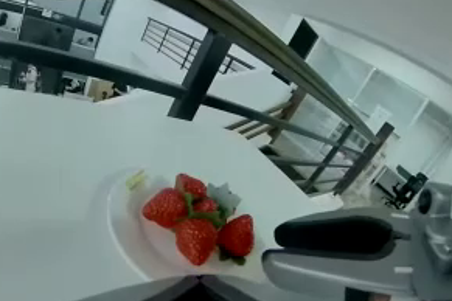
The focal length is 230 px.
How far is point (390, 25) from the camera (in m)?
2.378
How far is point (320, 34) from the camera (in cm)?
442.6
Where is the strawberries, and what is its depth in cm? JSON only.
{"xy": [199, 222], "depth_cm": 18.0}
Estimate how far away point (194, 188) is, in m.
0.214
